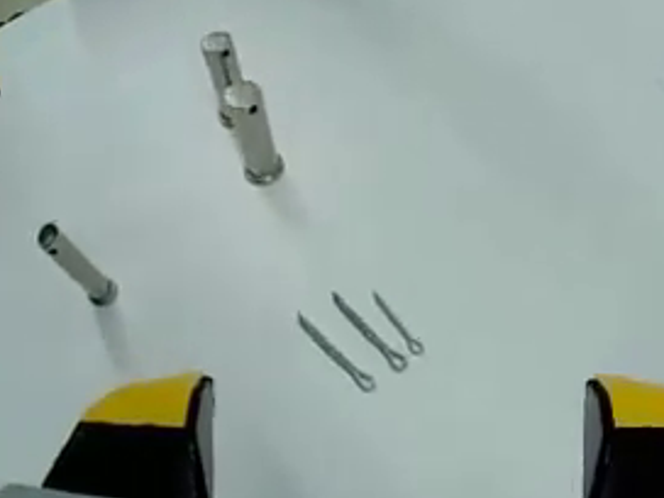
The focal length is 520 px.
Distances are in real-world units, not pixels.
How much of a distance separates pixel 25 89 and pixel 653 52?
21.02 inches

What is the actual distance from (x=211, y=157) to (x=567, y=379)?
0.24 meters

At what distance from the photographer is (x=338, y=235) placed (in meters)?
0.28

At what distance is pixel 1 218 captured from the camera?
1.012 feet

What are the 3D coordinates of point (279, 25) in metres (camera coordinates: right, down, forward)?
(-0.044, -0.176, 0.384)

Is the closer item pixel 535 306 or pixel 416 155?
pixel 535 306

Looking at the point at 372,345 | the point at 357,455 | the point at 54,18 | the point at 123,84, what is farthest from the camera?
the point at 54,18

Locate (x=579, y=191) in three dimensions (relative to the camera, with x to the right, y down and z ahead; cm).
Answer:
(14.9, -3.1, 28.6)

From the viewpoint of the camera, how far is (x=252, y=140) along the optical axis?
275 mm

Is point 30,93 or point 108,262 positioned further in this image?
point 30,93

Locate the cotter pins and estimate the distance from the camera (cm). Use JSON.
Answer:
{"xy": [367, 333], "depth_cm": 25.5}

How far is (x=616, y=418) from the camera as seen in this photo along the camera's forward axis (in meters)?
0.09

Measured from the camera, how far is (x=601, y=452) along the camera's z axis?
84 millimetres

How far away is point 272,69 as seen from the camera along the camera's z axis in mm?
358

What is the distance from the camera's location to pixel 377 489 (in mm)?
218

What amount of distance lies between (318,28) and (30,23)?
1.017ft

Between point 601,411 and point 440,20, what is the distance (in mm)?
357

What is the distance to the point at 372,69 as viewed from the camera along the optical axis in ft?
1.15
